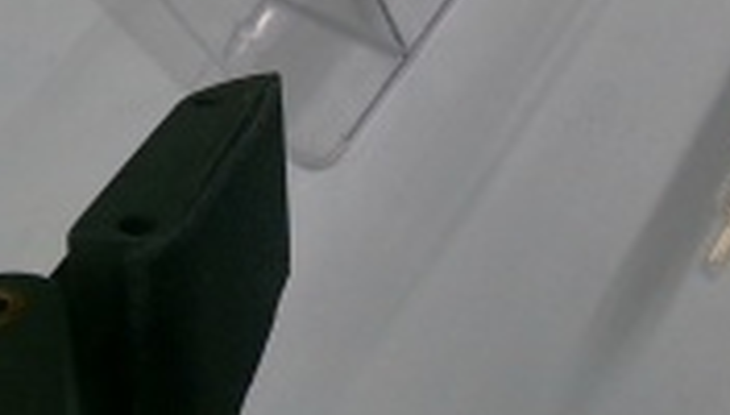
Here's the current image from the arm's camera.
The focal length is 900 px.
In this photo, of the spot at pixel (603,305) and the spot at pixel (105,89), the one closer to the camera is the spot at pixel (603,305).
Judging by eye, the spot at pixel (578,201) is 23cm from the camera.
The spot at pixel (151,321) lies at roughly 8cm from the camera.
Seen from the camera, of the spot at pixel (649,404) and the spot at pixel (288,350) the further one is the spot at pixel (288,350).
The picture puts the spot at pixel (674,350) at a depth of 21cm.
